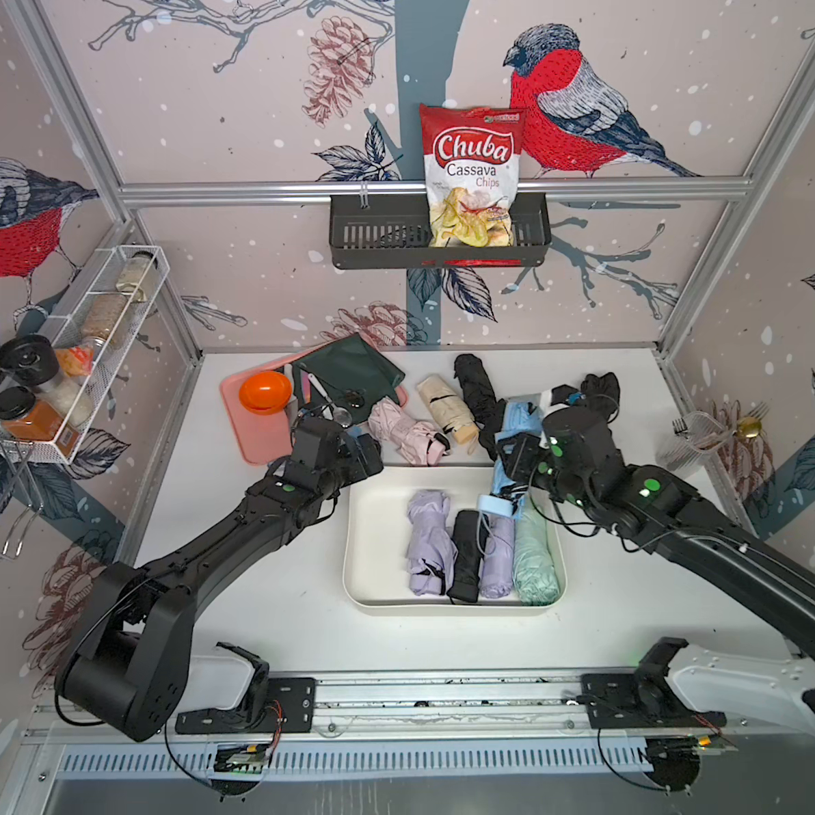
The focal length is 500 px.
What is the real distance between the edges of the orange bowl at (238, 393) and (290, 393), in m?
0.108
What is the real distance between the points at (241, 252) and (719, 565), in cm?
101.2
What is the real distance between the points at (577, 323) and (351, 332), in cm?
56.8
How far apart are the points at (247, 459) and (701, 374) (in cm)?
103.3
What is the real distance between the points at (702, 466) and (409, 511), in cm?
60.5
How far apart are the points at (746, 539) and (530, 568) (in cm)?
38.0
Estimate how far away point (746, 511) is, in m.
1.001
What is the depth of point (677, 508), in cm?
51.2
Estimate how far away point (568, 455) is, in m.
0.572
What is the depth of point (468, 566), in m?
0.844
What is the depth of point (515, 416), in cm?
74.7
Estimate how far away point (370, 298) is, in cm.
119.0
